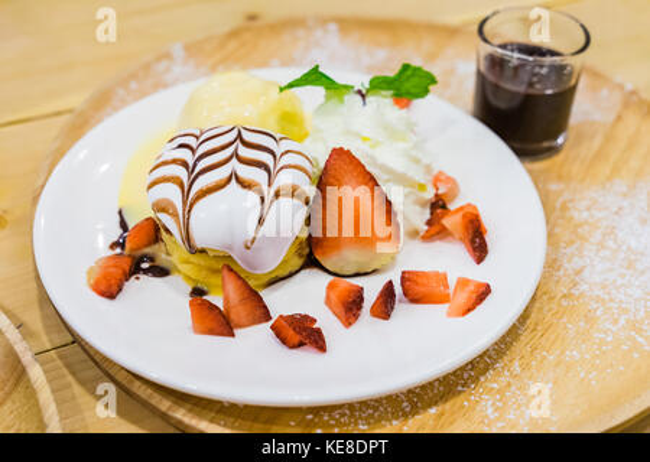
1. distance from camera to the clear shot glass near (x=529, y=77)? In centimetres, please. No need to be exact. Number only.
51
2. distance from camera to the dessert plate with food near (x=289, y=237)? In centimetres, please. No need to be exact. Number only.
43
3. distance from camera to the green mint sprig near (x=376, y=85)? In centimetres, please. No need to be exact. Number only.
47
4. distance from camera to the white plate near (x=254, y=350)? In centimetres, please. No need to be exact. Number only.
40
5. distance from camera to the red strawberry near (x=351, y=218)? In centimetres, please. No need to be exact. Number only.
43
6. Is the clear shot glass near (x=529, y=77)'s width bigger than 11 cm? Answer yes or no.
no
